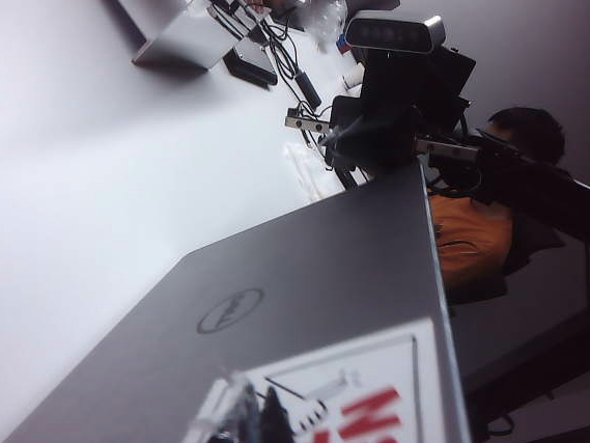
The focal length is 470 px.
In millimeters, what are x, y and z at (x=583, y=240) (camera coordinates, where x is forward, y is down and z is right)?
(464, 18, 286)

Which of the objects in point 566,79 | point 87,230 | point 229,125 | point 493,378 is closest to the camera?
point 87,230

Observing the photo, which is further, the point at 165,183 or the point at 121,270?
the point at 165,183

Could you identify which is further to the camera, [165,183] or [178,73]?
[178,73]

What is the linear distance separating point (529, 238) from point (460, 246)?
215 millimetres

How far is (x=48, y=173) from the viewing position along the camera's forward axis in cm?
35.1

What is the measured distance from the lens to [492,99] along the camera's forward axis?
1.85 metres

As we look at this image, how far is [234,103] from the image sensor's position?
74.1 cm

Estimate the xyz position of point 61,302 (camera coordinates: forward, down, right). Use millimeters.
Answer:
(312, 53, -152)

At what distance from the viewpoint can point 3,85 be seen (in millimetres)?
351

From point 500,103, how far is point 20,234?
1888 mm

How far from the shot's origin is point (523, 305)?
194.9cm

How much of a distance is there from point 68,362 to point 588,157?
204.2 centimetres

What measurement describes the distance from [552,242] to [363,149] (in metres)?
1.08

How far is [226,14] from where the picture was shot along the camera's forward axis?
556 millimetres

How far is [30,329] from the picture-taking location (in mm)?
286

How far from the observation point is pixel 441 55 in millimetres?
424
